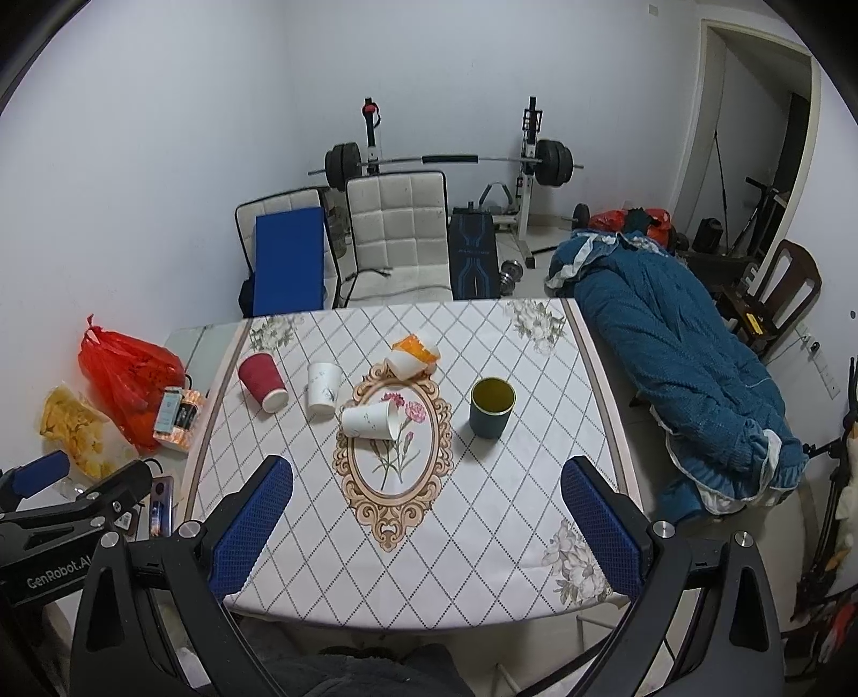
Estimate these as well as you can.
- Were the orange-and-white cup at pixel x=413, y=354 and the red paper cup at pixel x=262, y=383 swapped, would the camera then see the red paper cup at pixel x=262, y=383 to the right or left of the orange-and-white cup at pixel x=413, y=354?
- Right.
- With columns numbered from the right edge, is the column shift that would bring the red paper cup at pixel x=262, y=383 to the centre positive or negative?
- Negative.
